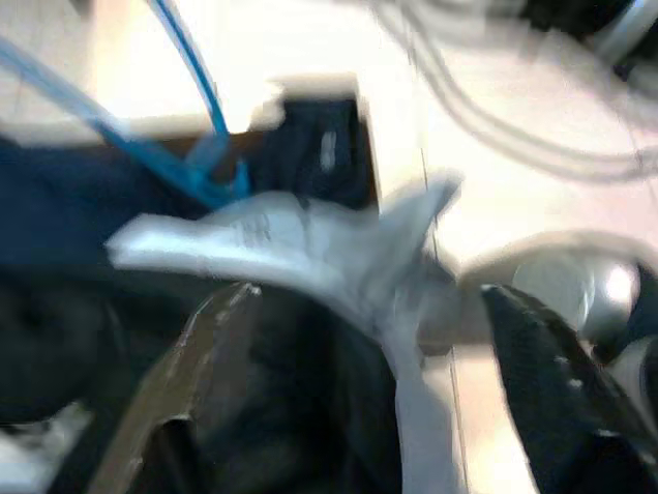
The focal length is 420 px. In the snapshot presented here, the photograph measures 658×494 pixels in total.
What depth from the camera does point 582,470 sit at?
0.07 metres

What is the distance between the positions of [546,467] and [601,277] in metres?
0.29

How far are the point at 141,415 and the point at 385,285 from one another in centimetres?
19.6

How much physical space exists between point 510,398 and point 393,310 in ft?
0.53

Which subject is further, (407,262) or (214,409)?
(407,262)

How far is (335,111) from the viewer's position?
0.28m

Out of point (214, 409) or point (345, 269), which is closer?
point (214, 409)

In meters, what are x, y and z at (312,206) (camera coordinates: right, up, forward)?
(-0.010, 0.024, 0.253)

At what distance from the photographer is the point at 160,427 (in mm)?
67

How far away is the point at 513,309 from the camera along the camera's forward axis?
0.10 meters

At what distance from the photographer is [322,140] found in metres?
0.27

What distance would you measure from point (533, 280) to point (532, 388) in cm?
27.9

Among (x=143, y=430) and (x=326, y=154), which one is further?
(x=326, y=154)

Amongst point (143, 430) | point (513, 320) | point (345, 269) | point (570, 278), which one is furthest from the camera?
point (570, 278)

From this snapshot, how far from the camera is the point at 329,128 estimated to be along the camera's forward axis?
0.890 feet

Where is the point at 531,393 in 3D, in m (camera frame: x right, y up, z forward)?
(0.041, -0.030, 0.085)

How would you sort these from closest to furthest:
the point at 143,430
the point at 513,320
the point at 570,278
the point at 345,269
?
the point at 143,430 → the point at 513,320 → the point at 345,269 → the point at 570,278

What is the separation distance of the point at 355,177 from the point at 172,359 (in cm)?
20.6

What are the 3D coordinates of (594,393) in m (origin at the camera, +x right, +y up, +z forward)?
(0.045, -0.025, 0.072)

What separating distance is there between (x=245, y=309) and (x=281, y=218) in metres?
0.14

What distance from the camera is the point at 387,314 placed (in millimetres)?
252

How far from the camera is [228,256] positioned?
0.21 m

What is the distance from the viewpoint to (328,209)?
0.26 m
